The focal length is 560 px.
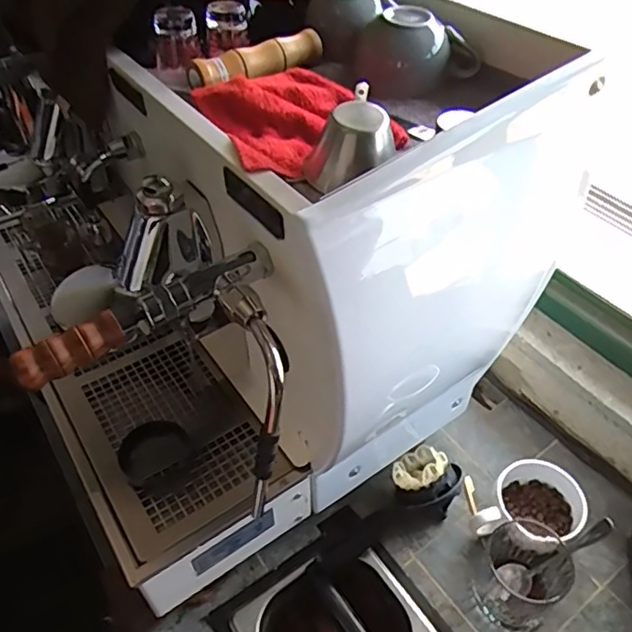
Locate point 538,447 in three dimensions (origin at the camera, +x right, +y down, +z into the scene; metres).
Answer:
(0.304, 0.180, 0.768)

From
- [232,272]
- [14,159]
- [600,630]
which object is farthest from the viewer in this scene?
[14,159]

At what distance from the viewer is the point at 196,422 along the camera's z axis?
602 millimetres

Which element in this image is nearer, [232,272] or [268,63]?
[232,272]

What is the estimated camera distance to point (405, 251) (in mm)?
489

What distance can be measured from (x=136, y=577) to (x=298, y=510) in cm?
17.9

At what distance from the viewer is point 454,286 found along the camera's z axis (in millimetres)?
537

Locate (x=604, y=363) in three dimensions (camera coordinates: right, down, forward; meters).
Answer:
(0.397, 0.065, 0.773)

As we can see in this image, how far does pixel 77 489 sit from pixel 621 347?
70.4cm

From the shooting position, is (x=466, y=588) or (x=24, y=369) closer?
(x=24, y=369)

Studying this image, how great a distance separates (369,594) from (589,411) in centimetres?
36.7

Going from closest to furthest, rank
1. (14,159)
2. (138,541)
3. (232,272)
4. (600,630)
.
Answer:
(232,272) → (138,541) → (600,630) → (14,159)

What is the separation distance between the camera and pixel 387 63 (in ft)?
1.755

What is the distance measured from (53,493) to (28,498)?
73mm

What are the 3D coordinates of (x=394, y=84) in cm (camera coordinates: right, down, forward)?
(7.6, -22.4, 54.3)

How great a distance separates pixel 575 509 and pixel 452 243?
1.278 ft

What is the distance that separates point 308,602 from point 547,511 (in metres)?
0.308

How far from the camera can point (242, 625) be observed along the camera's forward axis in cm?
60.4

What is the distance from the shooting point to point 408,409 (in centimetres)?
55.9

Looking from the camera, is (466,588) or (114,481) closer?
(114,481)

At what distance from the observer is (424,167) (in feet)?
1.297

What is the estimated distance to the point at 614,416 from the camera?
27.95 inches

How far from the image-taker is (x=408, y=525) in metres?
0.672
